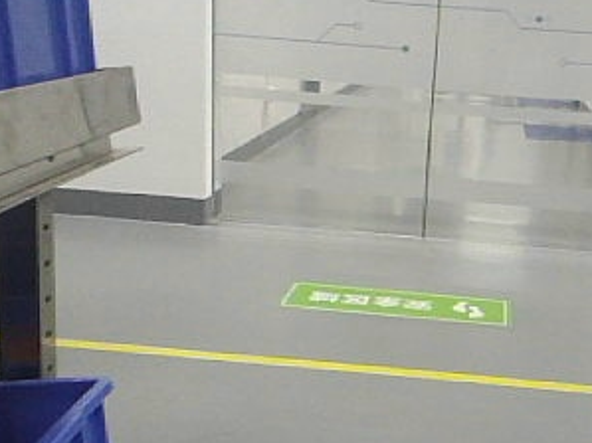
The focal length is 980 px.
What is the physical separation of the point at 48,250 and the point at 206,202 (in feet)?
9.89

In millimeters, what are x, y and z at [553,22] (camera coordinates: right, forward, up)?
(1066, 3999, 826)

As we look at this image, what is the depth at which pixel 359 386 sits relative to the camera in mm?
2653

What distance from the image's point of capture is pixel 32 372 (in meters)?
1.39

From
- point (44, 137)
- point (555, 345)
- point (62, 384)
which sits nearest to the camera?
point (44, 137)

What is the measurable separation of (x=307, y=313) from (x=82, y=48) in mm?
2162

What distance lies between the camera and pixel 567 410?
99.34 inches

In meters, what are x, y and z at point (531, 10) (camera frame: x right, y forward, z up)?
(0.976, 4.010, 0.875)

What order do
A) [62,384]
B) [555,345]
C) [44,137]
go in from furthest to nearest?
[555,345], [62,384], [44,137]

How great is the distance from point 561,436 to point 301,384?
2.354 feet

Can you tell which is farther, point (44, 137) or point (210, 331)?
point (210, 331)

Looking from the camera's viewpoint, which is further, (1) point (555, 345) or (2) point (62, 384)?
(1) point (555, 345)

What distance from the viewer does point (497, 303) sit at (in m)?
3.41

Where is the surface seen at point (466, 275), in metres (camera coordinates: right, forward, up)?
(0.664, 3.742, -0.211)

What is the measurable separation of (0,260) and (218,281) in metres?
2.23

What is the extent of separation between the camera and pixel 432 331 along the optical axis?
3.11 m

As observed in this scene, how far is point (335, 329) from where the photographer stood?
3.11 metres

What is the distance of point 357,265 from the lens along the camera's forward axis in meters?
3.83

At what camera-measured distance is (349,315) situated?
10.654 feet

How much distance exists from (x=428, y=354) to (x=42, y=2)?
6.718 ft

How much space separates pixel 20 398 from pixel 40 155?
1.474 ft

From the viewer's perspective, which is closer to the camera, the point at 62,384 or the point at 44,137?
the point at 44,137

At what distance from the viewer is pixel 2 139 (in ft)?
3.02
